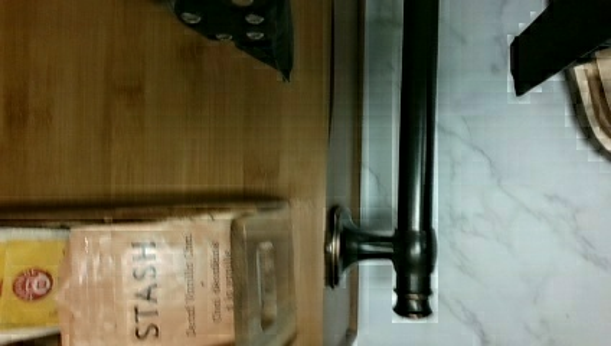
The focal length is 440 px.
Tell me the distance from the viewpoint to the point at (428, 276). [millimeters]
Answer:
276 mm
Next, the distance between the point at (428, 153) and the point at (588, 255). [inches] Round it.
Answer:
6 in
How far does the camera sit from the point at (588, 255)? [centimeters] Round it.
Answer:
32 cm
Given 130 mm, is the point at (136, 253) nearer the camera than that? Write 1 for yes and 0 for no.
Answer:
0
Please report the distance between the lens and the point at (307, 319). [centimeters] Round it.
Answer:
25 cm
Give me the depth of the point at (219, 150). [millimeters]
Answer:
260 mm
